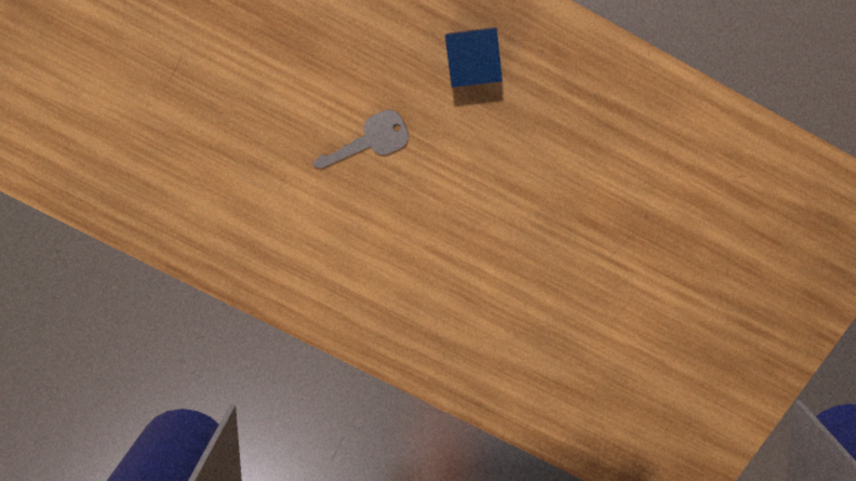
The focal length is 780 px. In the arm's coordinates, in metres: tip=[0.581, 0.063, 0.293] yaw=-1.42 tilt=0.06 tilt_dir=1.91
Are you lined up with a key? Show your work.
Key: pixel (373, 137)
Spot straight below the gripper: (501, 144)
Error right in the picture ≈ -0.062 m
Error up in the picture ≈ 0.004 m
Picture right, in the arm's axes = (cos(yaw), sin(yaw)) = (cos(-1.42), sin(-1.42)) = (0.150, -0.989)
Picture up, in the arm's axes = (-sin(yaw), cos(yaw)) = (0.989, 0.150)
Move = error right * picture right + error up * picture up = -0.062 * (0.150, -0.989) + 0.004 * (0.989, 0.150) = (-0.005, 0.062) m
New position = tip + move = (0.581, 0.063) + (-0.005, 0.062) = (0.576, 0.125) m
Length of the move = sqrt((-0.005)^2 + 0.062^2) = 0.062 m
Lined up (within 0.02 m)? 0.062 >= 0.02, so no
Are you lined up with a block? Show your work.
Block: pixel (473, 56)
Spot straight below the gripper: (501, 144)
Error right in the picture ≈ -0.012 m
Error up in the picture ≈ 0.044 m
Picture right, in the arm's axes = (cos(yaw), sin(yaw)) = (cos(-1.42), sin(-1.42)) = (0.150, -0.989)
Picture up, in the arm's axes = (-sin(yaw), cos(yaw)) = (0.989, 0.150)
Move = error right * picture right + error up * picture up = -0.012 * (0.150, -0.989) + 0.044 * (0.989, 0.150) = (0.042, 0.018) m
New position = tip + move = (0.581, 0.063) + (0.042, 0.018) = (0.623, 0.081) m
Length of the move = sqrt(0.042^2 + 0.018^2) = 0.046 m
Lined up (within 0.02 m)? 0.046 >= 0.02, so no
